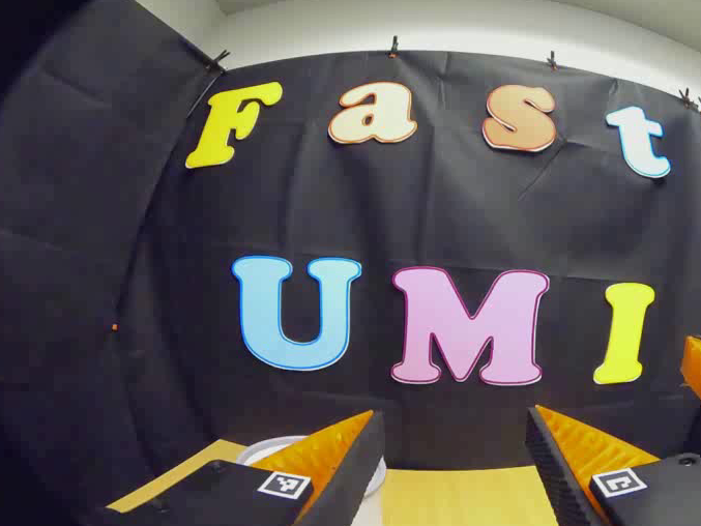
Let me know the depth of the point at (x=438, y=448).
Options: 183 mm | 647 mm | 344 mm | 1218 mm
647 mm
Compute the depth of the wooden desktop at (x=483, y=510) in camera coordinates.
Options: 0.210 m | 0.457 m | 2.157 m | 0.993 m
0.457 m
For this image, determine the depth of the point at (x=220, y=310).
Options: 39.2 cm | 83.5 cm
83.5 cm
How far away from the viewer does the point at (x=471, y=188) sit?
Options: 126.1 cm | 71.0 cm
71.0 cm
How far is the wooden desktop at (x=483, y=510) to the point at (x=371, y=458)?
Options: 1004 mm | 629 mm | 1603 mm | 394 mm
629 mm
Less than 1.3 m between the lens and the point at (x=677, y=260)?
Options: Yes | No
Yes
